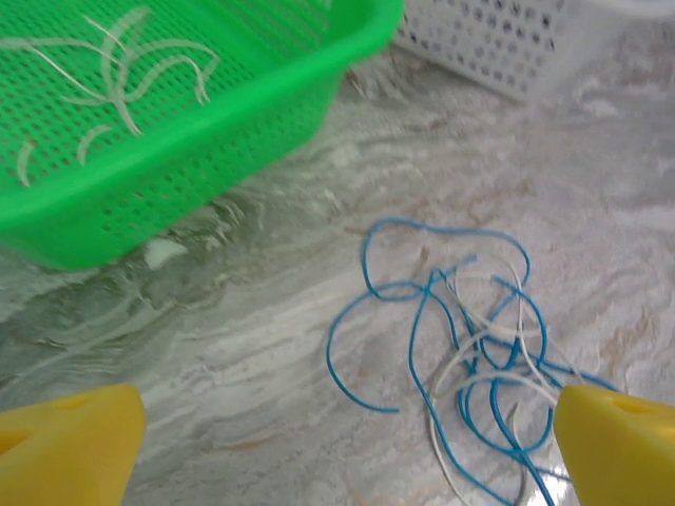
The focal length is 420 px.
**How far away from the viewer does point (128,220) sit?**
About 19.0 cm.

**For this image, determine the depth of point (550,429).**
About 20.8 cm.

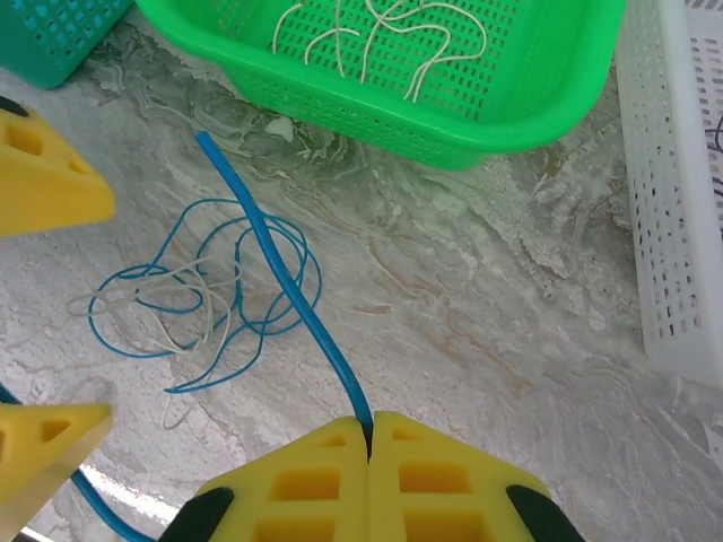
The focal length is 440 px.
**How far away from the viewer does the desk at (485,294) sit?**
About 29.2 cm.

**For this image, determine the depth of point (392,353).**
About 27.9 cm.

